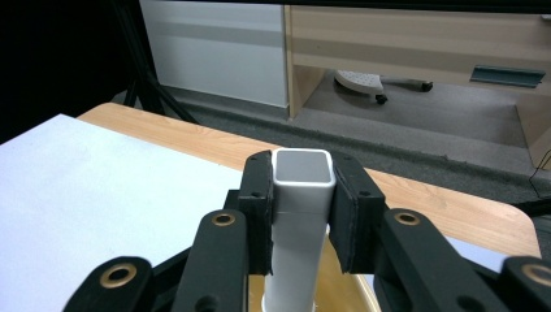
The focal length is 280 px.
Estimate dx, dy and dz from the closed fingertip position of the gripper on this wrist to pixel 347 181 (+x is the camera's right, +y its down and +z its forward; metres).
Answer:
(0.012, 0.001, -0.030)

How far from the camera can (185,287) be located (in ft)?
0.159

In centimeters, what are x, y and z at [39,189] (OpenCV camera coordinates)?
(-34.3, 4.9, 40.8)

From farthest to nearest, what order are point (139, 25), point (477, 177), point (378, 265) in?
point (139, 25)
point (477, 177)
point (378, 265)

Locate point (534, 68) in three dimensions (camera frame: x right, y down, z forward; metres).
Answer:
(0.935, -0.315, 1.011)

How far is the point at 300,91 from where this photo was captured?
1.650 meters

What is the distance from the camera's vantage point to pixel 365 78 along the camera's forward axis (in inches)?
68.51

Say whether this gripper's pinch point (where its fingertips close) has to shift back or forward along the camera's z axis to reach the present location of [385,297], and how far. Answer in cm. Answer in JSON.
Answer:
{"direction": "back", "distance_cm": 4.5}

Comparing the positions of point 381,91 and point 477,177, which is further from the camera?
point 381,91

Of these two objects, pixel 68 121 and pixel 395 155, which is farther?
pixel 395 155

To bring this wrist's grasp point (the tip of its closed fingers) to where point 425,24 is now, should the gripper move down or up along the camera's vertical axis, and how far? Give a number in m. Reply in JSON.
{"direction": "up", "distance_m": 0.514}

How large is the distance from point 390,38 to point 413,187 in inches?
38.97

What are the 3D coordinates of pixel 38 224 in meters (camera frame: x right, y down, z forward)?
(-0.303, 0.088, 0.359)

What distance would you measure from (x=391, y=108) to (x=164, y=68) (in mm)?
1432

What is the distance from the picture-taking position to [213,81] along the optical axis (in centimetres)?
169.1

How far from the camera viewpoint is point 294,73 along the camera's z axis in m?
1.489

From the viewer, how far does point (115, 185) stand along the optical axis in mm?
403

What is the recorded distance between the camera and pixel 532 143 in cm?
132.6

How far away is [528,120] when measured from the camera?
1.427m

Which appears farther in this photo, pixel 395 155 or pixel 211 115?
pixel 211 115

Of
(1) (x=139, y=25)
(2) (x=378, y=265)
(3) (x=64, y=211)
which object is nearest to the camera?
(2) (x=378, y=265)

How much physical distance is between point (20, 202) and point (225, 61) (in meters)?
1.321

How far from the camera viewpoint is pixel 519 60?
1.019m

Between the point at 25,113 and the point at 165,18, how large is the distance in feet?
2.714

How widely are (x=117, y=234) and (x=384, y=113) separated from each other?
1.576m

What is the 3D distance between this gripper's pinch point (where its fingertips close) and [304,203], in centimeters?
2.4

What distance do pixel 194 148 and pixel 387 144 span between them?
117.5 cm
